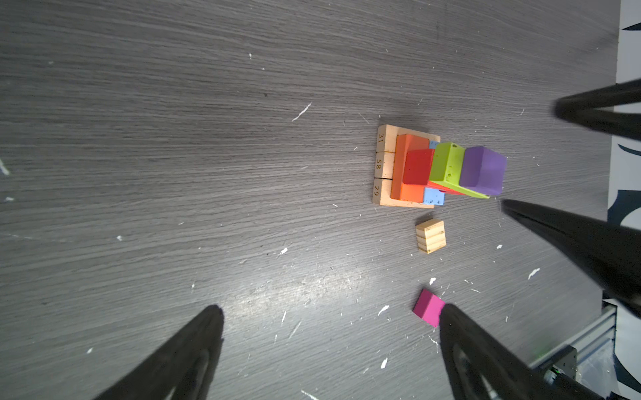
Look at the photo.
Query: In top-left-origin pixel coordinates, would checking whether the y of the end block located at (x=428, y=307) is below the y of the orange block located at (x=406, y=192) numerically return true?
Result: No.
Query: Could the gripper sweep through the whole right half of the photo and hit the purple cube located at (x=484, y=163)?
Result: Yes.
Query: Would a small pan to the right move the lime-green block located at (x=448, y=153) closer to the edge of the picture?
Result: No.
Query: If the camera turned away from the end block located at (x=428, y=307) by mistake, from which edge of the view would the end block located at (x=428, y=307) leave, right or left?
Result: Right.
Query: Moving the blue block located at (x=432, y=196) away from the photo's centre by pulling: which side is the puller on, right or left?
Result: Right.
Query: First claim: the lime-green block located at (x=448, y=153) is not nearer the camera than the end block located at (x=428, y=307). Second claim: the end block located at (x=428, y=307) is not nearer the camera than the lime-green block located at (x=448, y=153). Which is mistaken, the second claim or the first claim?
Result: The first claim.
